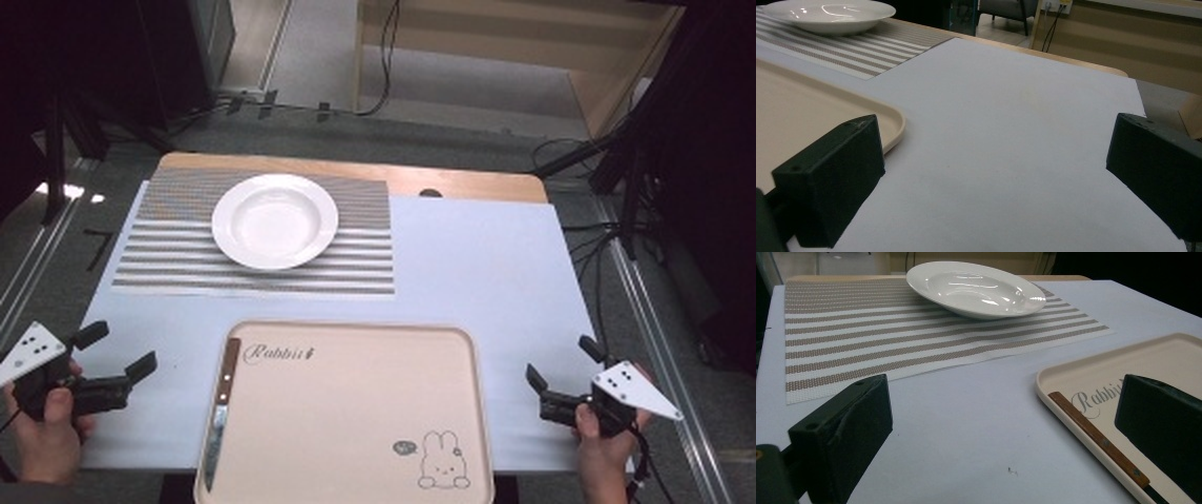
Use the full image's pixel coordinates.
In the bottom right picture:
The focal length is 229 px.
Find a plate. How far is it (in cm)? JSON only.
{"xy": [977, 287], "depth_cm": 40.2}
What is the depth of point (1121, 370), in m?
0.291
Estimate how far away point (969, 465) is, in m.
0.161
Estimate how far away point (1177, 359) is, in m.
0.341
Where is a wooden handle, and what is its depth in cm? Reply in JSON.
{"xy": [1097, 436], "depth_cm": 18.2}
